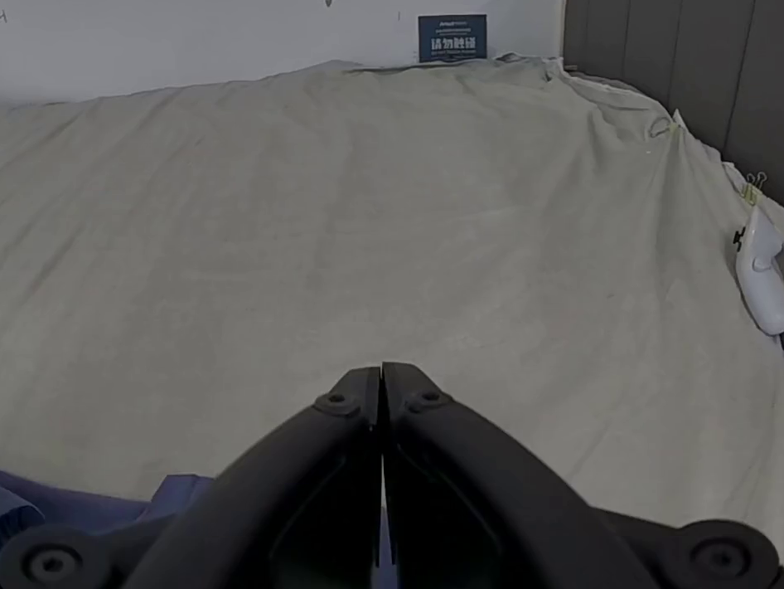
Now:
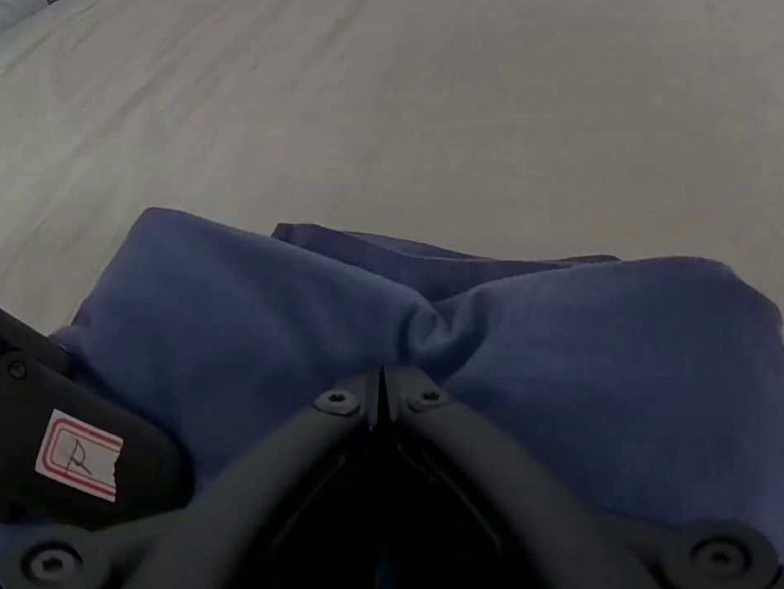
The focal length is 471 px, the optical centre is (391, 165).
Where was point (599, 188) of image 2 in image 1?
[120, 438]
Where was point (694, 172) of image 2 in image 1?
[179, 432]
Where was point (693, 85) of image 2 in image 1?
[225, 357]
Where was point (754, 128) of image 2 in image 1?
[245, 398]
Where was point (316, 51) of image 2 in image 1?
[25, 296]
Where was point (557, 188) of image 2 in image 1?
[100, 435]
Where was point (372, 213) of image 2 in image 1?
[16, 435]
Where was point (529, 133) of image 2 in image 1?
[103, 393]
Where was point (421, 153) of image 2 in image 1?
[47, 400]
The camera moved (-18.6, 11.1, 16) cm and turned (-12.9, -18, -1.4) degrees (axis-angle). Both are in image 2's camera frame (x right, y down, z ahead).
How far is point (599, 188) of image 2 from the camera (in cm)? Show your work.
Match in image 1: (120, 438)
Lens distortion: too large to triangulate
Estimated depth ≈ 18.3 cm
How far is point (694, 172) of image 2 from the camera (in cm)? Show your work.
Match in image 1: (179, 432)
Lens distortion: too large to triangulate
Estimated depth ≈ 17.8 cm
